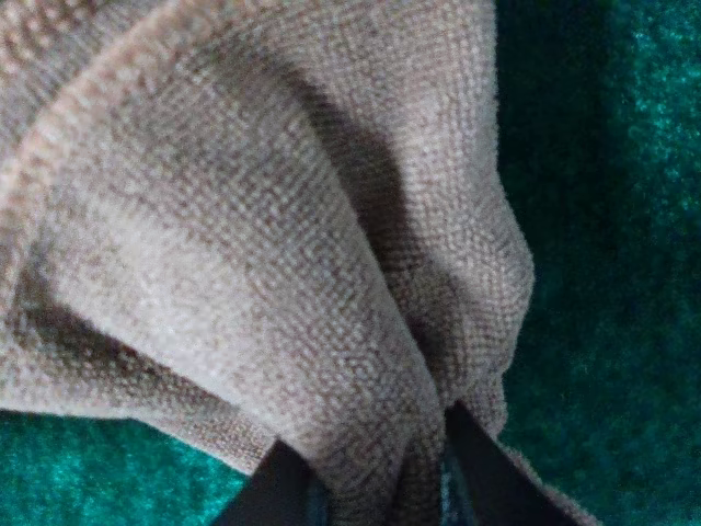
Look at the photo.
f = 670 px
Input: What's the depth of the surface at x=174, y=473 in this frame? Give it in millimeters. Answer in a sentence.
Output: The camera is 187 mm from the surface at x=174, y=473.
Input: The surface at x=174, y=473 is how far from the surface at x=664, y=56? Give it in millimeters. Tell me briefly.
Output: 161 mm
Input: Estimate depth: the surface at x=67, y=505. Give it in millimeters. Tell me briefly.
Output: Close to 192 mm.
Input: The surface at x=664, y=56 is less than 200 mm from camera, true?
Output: Yes
